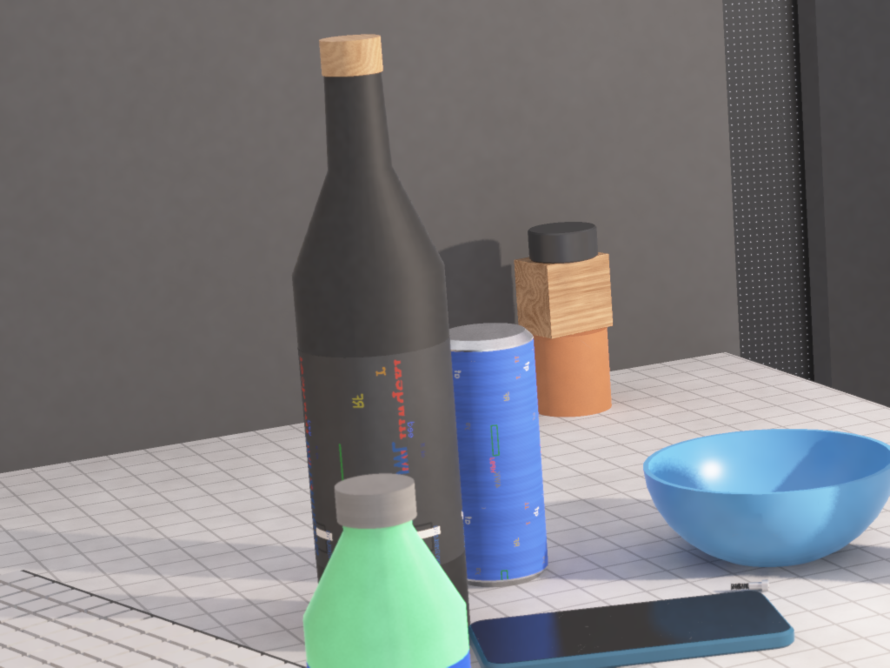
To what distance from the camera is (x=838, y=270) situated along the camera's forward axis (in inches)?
158.45

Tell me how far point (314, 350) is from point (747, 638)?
0.25m

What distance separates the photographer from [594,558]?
4.742 feet

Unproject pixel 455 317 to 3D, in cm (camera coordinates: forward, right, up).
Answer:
(184.1, 0.8, 1.2)

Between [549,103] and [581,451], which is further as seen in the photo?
[549,103]

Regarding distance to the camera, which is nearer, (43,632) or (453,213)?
(43,632)

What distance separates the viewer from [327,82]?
1.29 m

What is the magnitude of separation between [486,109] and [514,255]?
105 mm

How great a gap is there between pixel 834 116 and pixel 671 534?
2578 mm

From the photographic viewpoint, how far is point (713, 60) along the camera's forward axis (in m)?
1.89

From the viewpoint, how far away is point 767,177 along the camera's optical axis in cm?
407.4

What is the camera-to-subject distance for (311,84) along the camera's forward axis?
69.75 inches

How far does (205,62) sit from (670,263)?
37.9cm

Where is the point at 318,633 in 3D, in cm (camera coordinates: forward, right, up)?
(98.4, -4.7, -11.1)

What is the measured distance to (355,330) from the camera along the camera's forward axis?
128.2 cm

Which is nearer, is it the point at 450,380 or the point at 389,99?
the point at 450,380

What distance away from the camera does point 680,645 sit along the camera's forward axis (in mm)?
1269
